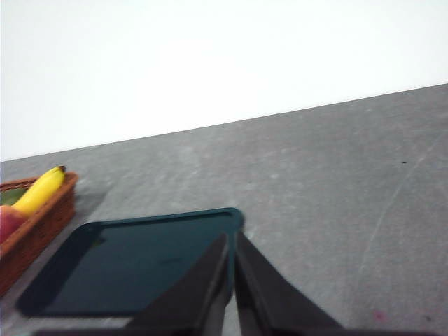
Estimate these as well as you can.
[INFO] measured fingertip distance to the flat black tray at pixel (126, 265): 0.315 m
